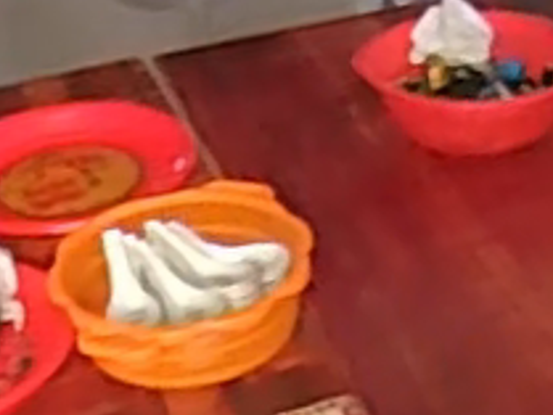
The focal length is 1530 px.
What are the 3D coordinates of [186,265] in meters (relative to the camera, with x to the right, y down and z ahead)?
(-0.077, 0.051, 1.335)

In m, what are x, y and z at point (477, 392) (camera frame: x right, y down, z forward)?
(0.160, 0.148, 1.206)

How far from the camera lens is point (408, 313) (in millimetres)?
1306

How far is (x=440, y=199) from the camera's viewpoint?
4.931 feet

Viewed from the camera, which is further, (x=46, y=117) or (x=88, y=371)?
(x=46, y=117)

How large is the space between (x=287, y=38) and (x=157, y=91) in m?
0.21

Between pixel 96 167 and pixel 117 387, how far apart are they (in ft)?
1.22

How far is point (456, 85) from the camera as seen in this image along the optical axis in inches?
62.16

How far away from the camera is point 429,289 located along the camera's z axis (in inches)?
52.29

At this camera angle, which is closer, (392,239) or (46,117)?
(392,239)

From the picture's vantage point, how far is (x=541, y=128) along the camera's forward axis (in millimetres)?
1525

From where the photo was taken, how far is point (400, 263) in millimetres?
1378

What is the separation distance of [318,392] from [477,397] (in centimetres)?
13.2

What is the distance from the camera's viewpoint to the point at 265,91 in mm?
1733

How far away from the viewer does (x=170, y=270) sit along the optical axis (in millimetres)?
1332

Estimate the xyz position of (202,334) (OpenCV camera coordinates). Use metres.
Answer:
(-0.060, 0.104, 1.262)

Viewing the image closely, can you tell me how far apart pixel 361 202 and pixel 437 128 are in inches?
4.77

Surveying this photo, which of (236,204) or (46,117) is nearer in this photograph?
(236,204)

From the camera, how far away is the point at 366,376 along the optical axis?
124.9 cm

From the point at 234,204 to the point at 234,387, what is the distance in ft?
0.59

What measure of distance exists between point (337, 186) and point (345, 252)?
0.436ft
